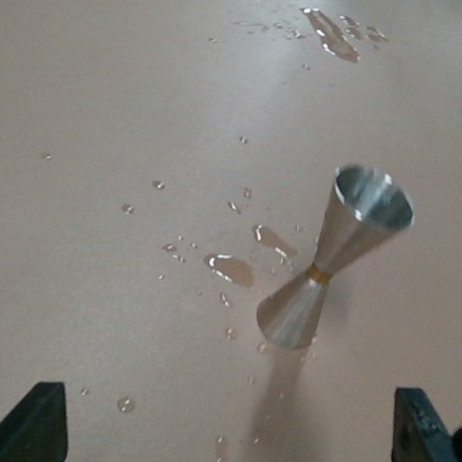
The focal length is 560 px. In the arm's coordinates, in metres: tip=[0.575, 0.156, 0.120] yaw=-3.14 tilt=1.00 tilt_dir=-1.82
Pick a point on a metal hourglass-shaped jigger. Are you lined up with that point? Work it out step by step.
Metal hourglass-shaped jigger: at (333, 257)
Going straight down, the gripper lands: below the image
Gap right in the image ≈ 0.073 m
Gap up in the image ≈ 0.137 m
Image right, in the arm's axes = (cos(yaw), sin(yaw)) = (cos(-3.14), sin(-3.14)) = (-1.000, -0.002)
Image up, in the arm's axes = (-sin(yaw), cos(yaw)) = (0.002, -1.000)
Move = gap right * image right + gap up * image up = 0.073 * (-1.000, -0.002) + 0.137 * (0.002, -1.000) = (-0.073, -0.137) m
New position = tip + move = (0.575, 0.156) + (-0.073, -0.137) = (0.502, 0.019) m
Distance to move = sqrt((-0.073)^2 + (-0.137)^2) = 0.155 m
Lined up (within 0.02 m)? 0.155 >= 0.02, so no
